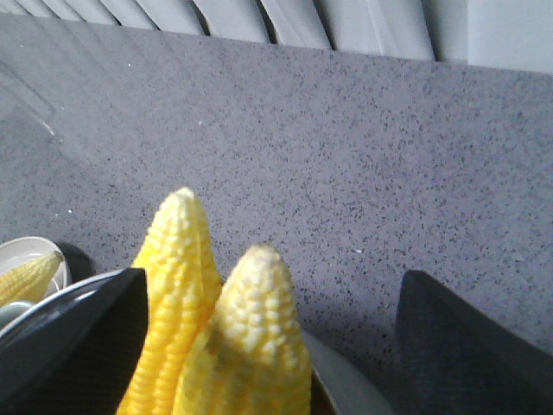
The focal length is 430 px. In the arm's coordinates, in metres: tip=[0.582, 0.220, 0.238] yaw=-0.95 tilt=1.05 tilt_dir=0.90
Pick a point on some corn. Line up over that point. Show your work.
Corn: at (246, 367)
Where the gripper would land: (278, 301)
Error right in the image ≈ -0.012 m
Error up in the image ≈ -0.015 m
Image right, in the arm's axes = (cos(yaw), sin(yaw)) = (cos(-0.95), sin(-0.95)) = (0.582, -0.813)
Image up, in the arm's axes = (-sin(yaw), cos(yaw)) = (0.813, 0.582)
Move = error right × image right + error up × image up = -0.012 × (0.582, -0.813) + (-0.015) × (0.813, 0.582) = (-0.019, 0.001) m
Goal = tip + move = (0.582, 0.220) + (-0.019, 0.001) = (0.563, 0.221) m
Distance to move = √((-0.019)² + 0.001²) = 0.019 m
Lined up already (within 0.02 m)? 0.019 < 0.02, so yes
